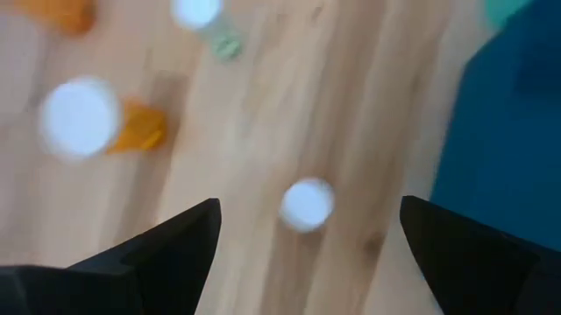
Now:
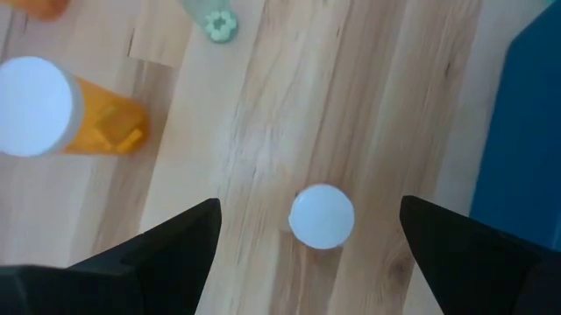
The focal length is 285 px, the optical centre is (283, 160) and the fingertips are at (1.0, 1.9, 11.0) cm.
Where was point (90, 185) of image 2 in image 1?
[115, 180]
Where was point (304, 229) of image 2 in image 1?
[294, 217]
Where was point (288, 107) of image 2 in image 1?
[284, 112]
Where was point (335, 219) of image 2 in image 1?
[320, 207]
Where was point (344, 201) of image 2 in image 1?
[328, 191]
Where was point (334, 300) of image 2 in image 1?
[318, 275]
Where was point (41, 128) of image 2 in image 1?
[89, 137]
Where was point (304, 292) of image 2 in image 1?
[294, 269]
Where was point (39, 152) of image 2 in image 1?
[82, 157]
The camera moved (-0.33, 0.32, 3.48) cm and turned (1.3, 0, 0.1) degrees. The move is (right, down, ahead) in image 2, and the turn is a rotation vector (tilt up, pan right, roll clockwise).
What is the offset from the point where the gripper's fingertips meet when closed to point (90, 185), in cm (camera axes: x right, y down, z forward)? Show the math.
Match in image 1: (115, 180)
Lens distortion: small
Corrected for the turn = (115, 180) rotated by (-1.3, 0, -0.1) degrees = (115, 187)
Disparity in x = 115 − 90 = 25 px
Pixels from centre = 115 − 283 = -168 px
Depth = (focal length × move right − pixels from centre × move ahead) ÷ disparity = (285 × (-0.33) − (-168) × 3.48) ÷ 25 = (-94.05 − (-584.64)) ÷ 25 = 490.59 ÷ 25 = 19.6 cm
Right of the camera = (x − centre x) × depth ÷ focal length = (90 − 283) × 19.6 ÷ 285 = -13.3 cm
Down from the camera = (y − centre y) × depth ÷ focal length = (185 − 160) × 19.6 ÷ 285 = 1.7 cm
From the fingertips = (right, down, depth) − fingertips = (-13.3, 1.7, 19.6) − (1.0, 1.9, 11.0) = (-14.3, -0.2, 8.6) cm
If I closed now, would that point be between the fingertips? no
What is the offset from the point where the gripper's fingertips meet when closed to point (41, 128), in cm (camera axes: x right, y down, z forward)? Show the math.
Match in image 1: (89, 137)
Lens distortion: small
Corrected for the turn = (89, 137) rotated by (-1.3, 0, -0.1) degrees = (89, 144)
Disparity in x = 89 − 41 = 48 px
Pixels from centre = 89 − 283 = -194 px
Depth = (focal length × move right − pixels from centre × move ahead) ÷ disparity = (285 × (-0.33) − (-194) × 3.48) ÷ 48 = (-94.05 − (-675.12)) ÷ 48 = 581.07 ÷ 48 = 12.1 cm
Right of the camera = (x − centre x) × depth ÷ focal length = (41 − 283) × 12.1 ÷ 285 = -10.3 cm
Down from the camera = (y − centre y) × depth ÷ focal length = (128 − 160) × 12.1 ÷ 285 = -1.4 cm
From the fingertips = (right, down, depth) − fingertips = (-10.3, -1.4, 12.1) − (1.0, 1.9, 11.0) = (-11.3, -3.3, 1.1) cm
If I closed now, would that point be between the fingertips? no
